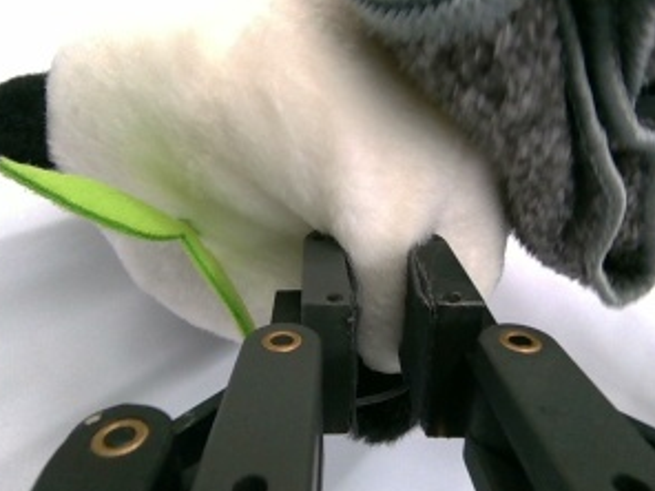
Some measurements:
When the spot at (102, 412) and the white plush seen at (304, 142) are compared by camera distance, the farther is the white plush seen at (304, 142).
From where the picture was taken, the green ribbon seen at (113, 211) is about 10.2 centimeters away.
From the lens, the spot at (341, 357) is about 7.9 centimeters away.
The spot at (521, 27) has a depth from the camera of 9.4 centimeters.
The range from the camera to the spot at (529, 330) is 7.4 centimeters.
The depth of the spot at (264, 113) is 11.0 centimeters.
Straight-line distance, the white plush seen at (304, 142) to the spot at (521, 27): 5.0 centimeters.
